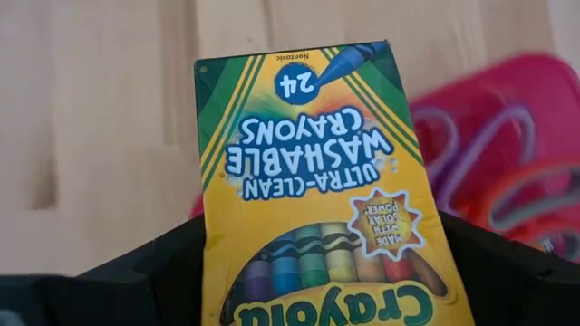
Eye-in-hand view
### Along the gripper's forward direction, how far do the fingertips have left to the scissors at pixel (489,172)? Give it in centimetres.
6.1 centimetres

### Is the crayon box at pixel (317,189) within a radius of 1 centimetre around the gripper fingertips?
nope

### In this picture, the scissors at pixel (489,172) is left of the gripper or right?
right

